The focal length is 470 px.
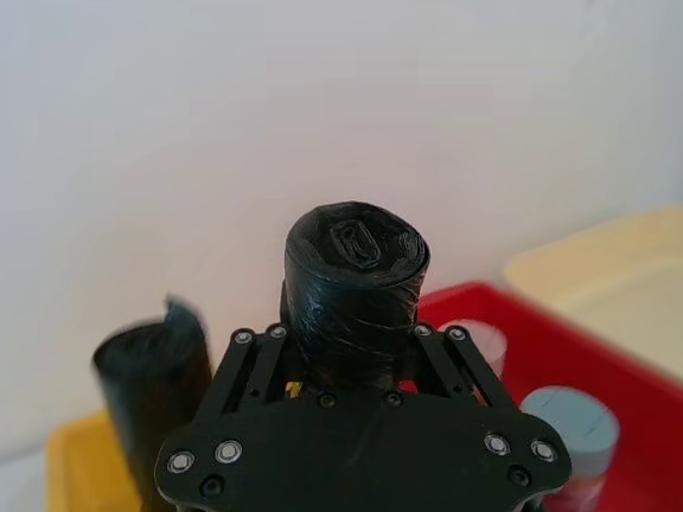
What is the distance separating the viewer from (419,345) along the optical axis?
15.5cm

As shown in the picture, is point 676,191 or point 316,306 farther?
point 676,191

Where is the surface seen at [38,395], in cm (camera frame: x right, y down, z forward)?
(-21.0, 9.7, 32.1)

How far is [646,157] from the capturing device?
63.5cm

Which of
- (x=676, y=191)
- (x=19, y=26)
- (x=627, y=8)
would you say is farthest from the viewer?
(x=676, y=191)

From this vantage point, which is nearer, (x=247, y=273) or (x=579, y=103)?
(x=247, y=273)

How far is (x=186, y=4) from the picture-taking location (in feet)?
0.951

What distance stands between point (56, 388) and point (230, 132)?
0.218 metres

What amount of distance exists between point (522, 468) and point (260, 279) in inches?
11.53

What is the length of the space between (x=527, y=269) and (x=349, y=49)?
0.906 ft

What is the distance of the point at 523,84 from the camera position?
0.478 metres

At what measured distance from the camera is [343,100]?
370 mm

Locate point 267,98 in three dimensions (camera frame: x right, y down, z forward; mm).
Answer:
(-54, -114, 337)

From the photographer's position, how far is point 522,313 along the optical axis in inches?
15.72

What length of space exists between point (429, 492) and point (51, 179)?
0.919 feet

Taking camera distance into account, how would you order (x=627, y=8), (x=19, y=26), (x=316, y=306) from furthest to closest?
(x=627, y=8)
(x=19, y=26)
(x=316, y=306)

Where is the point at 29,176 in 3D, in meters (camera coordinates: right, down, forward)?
(-0.184, -0.047, 0.271)

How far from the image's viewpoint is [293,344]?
156 mm

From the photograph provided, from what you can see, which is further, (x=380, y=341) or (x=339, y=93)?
(x=339, y=93)

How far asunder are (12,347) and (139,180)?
136 mm

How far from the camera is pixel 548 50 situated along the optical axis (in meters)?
0.479

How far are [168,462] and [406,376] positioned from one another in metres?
0.080

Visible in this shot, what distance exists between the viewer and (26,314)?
0.976 ft
